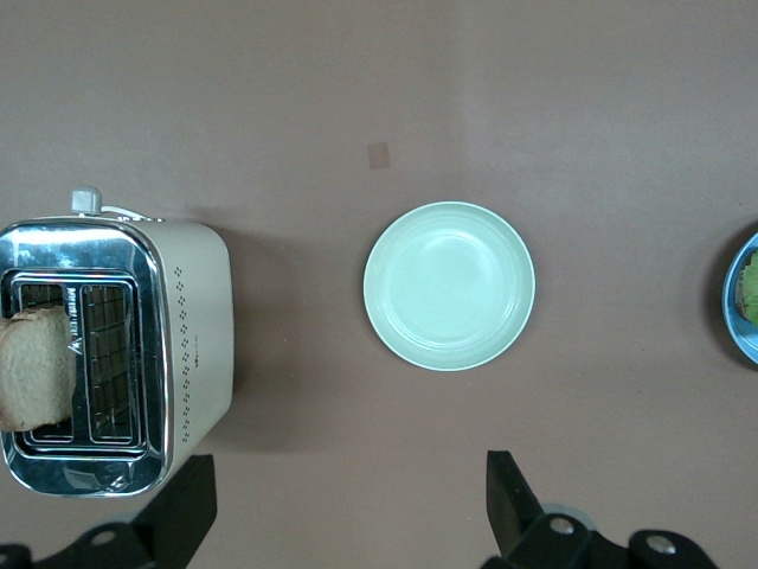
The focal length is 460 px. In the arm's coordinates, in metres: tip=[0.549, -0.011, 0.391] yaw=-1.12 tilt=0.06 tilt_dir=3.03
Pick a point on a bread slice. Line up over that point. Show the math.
Bread slice: pixel (38, 364)
Where the gripper would land: (385, 296)
Error right in the image: about -0.283 m
Error up in the image: about -0.025 m
Image right, in the arm's axes = (cos(yaw), sin(yaw)) = (cos(-1.12), sin(-1.12)) = (0.436, -0.900)
Image up, in the arm's axes = (-sin(yaw), cos(yaw)) = (0.900, 0.436)
Move = error right * image right + error up * image up = -0.283 * (0.436, -0.900) + (-0.025) * (0.900, 0.436) = (-0.146, 0.244) m
Goal = tip + move = (0.549, -0.011) + (-0.146, 0.244) = (0.403, 0.233) m
Distance to move = sqrt((-0.146)^2 + 0.244^2) = 0.284 m
Lined up before the move (within 0.02 m)? 0.284 >= 0.02, so no
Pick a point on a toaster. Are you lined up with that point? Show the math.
Toaster: pixel (140, 283)
Where the gripper would land: (385, 296)
Error right in the image: about -0.197 m
Error up in the image: about 0.040 m
Image right, in the arm's axes = (cos(yaw), sin(yaw)) = (cos(-1.12), sin(-1.12)) = (0.436, -0.900)
Image up, in the arm's axes = (-sin(yaw), cos(yaw)) = (0.900, 0.436)
Move = error right * image right + error up * image up = -0.197 * (0.436, -0.900) + 0.040 * (0.900, 0.436) = (-0.050, 0.195) m
Goal = tip + move = (0.549, -0.011) + (-0.050, 0.195) = (0.499, 0.184) m
Distance to move = sqrt((-0.050)^2 + 0.195^2) = 0.201 m
Lined up (within 0.02 m)? 0.201 >= 0.02, so no
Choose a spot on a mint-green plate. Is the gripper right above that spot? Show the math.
Mint-green plate: pixel (448, 279)
Where the gripper would land: (385, 296)
Error right in the image: about 0.075 m
Error up in the image: about 0.018 m
Image right, in the arm's axes = (cos(yaw), sin(yaw)) = (cos(-1.12), sin(-1.12)) = (0.436, -0.900)
Image up, in the arm's axes = (-sin(yaw), cos(yaw)) = (0.900, 0.436)
Move = error right * image right + error up * image up = 0.075 * (0.436, -0.900) + 0.018 * (0.900, 0.436) = (0.049, -0.060) m
Goal = tip + move = (0.549, -0.011) + (0.049, -0.060) = (0.598, -0.071) m
Distance to move = sqrt(0.049^2 + (-0.060)^2) = 0.077 m
Lined up (within 0.02 m)? 0.077 >= 0.02, so no
